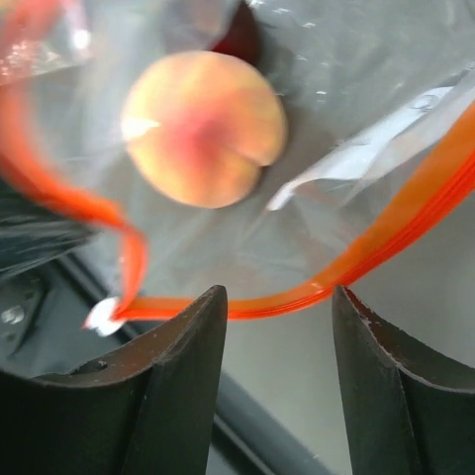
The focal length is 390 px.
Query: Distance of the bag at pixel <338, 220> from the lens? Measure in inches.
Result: Roughly 7.8 inches.
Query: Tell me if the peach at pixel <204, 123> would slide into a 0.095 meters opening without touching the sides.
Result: yes
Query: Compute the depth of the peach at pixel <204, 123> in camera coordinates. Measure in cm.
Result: Depth: 18.1 centimeters.
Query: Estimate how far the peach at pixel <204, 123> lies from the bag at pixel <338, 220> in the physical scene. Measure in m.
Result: ~0.081 meters
